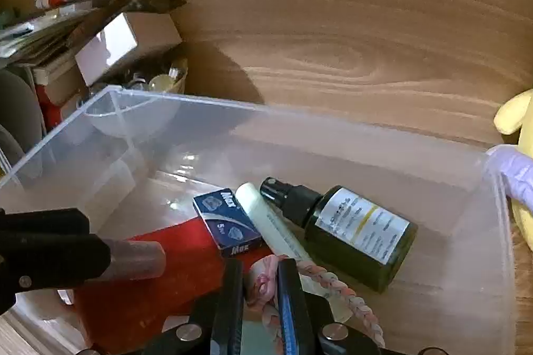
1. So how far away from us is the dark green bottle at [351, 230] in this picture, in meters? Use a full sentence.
In this image, the depth of the dark green bottle at [351, 230] is roughly 0.154 meters.
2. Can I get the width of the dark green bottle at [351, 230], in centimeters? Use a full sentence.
To grasp the dark green bottle at [351, 230], the gripper must open about 3.9 centimeters.
